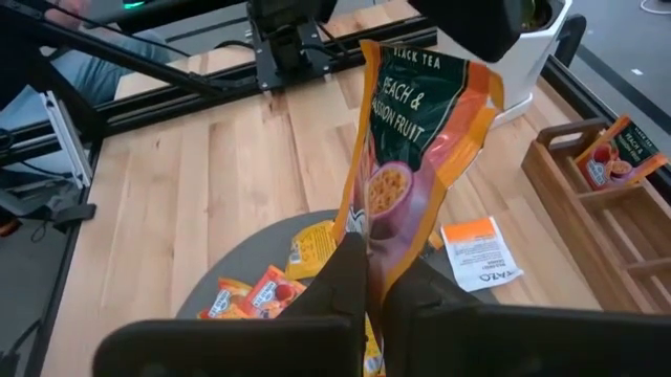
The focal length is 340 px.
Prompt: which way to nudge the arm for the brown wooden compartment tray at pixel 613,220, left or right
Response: Right, that's it.

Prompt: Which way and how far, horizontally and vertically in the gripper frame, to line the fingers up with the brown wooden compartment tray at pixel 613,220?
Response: Shift 11.4 inches to the right and 4.0 inches down.

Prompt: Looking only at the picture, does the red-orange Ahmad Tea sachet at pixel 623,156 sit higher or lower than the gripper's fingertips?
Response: In the picture, the red-orange Ahmad Tea sachet at pixel 623,156 appears higher than the gripper's fingertips.

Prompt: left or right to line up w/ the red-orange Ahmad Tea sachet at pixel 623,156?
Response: right

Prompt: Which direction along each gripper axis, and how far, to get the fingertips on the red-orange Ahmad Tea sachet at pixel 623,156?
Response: In the tool frame, the offset from the fingertips to the red-orange Ahmad Tea sachet at pixel 623,156 is 11.4 inches to the right, 1.3 inches down and 9.6 inches forward.

